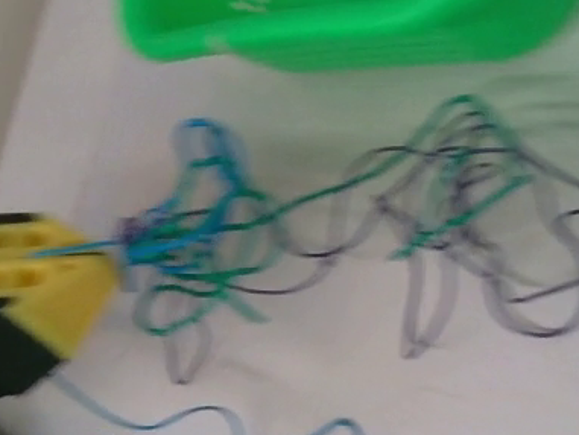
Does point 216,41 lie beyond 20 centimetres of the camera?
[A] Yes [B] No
A

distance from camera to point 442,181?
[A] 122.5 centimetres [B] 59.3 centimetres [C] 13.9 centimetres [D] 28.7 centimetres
D

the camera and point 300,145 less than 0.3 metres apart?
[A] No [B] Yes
A

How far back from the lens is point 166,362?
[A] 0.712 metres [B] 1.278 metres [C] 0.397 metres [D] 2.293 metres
C

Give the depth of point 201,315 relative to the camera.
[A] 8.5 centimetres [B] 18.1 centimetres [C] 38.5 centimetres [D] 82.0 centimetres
C

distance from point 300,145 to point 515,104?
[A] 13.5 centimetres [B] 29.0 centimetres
A

